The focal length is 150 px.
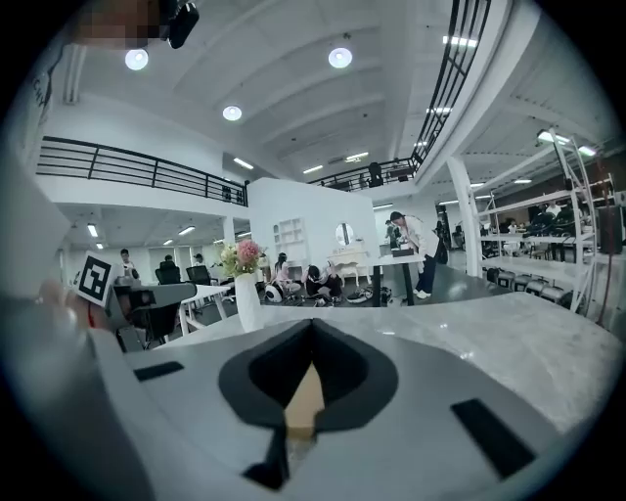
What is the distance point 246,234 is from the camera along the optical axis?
621.3 centimetres

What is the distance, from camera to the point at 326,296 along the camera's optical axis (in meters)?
2.612

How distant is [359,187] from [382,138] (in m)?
3.109

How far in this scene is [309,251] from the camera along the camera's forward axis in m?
3.815

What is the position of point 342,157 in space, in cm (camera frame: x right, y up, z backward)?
(154.1, 472.8, -689.1)

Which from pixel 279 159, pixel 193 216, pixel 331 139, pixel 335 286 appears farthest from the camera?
pixel 279 159

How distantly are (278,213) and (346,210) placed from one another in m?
1.927

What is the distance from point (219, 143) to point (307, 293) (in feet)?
17.269

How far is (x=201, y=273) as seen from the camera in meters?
2.757

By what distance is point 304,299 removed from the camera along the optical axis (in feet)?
7.813

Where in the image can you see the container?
[306,399]

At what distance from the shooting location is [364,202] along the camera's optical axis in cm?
332.9

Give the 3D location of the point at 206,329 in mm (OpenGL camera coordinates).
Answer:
(-410, -313, -455)

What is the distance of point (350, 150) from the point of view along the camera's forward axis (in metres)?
6.384

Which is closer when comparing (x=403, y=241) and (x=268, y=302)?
(x=403, y=241)

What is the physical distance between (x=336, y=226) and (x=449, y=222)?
5723 millimetres

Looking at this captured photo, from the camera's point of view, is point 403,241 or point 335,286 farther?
point 335,286

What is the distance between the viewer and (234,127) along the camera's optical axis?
13.549 feet
